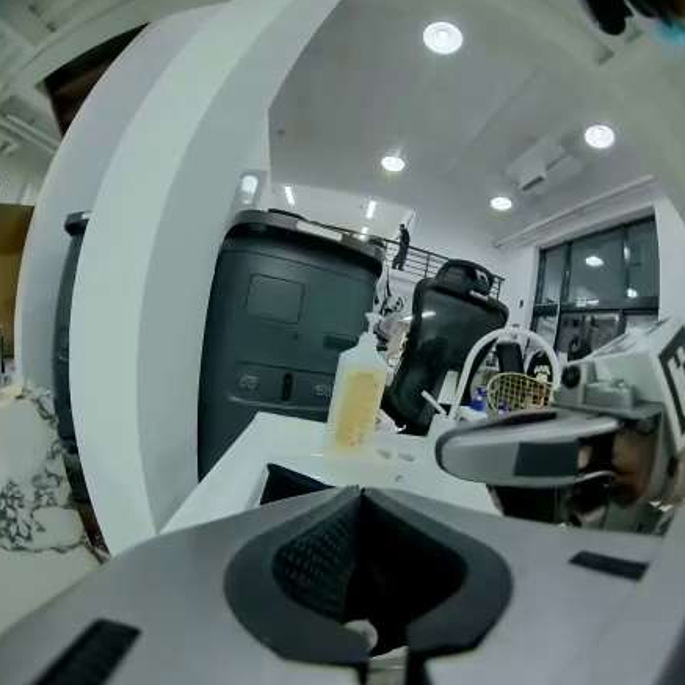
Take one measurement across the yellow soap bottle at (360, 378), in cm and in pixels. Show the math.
True size ≈ 30.0 cm
Edge pixels: (346, 453), (374, 313)
Size in pixels = √((374 − 346)² + (453 − 313)²) = 143 px
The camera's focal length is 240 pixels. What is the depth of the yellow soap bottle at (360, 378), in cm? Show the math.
Depth = focal length × true size ÷ size in pixels = 240 × 30.0 ÷ 143 = 50.3 cm
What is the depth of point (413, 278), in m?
6.012
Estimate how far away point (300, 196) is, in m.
5.221
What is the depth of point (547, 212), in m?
3.992
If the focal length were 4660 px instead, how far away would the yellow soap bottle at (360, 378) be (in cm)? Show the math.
Depth = focal length × true size ÷ size in pixels = 4660 × 30.0 ÷ 143 = 977.6 cm
